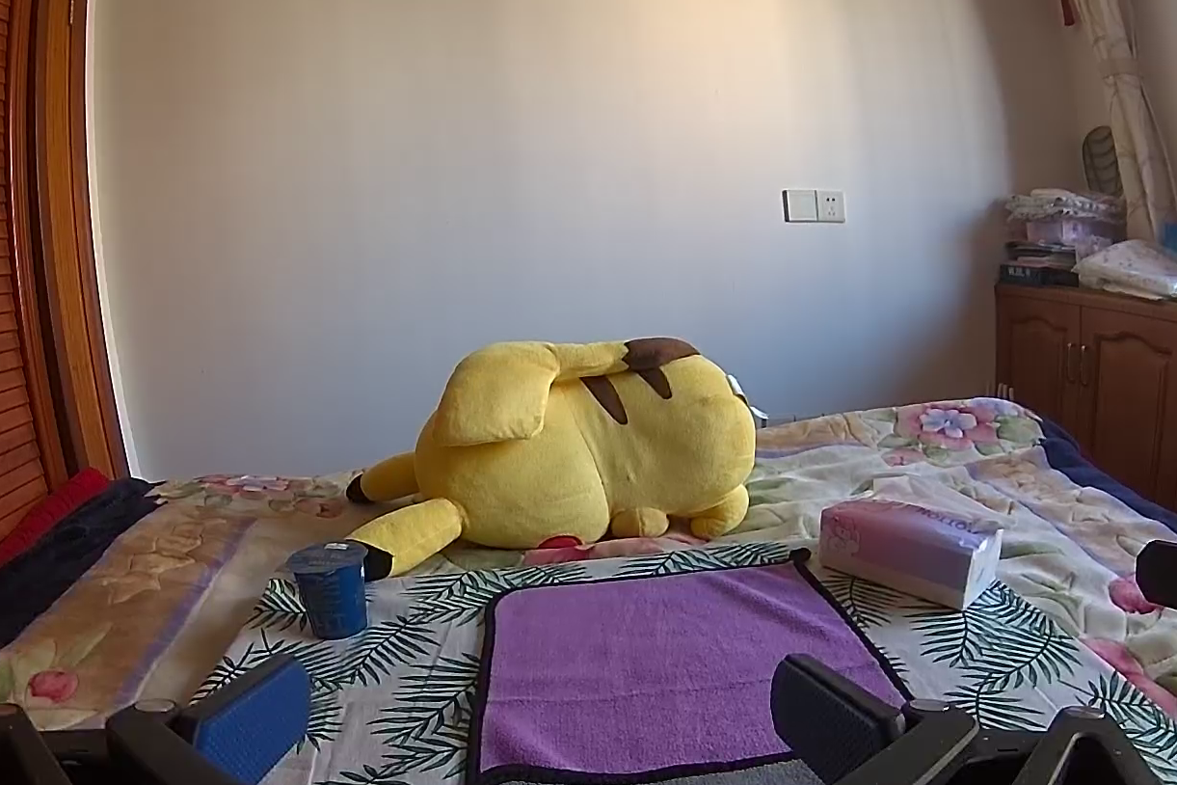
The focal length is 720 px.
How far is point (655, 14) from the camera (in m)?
1.52
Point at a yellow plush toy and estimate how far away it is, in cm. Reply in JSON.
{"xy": [622, 438], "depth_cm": 78.3}
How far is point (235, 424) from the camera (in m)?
1.82
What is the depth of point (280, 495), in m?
0.99
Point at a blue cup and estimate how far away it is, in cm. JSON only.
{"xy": [327, 573], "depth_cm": 55.5}
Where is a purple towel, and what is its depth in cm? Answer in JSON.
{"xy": [637, 686], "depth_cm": 47.3}
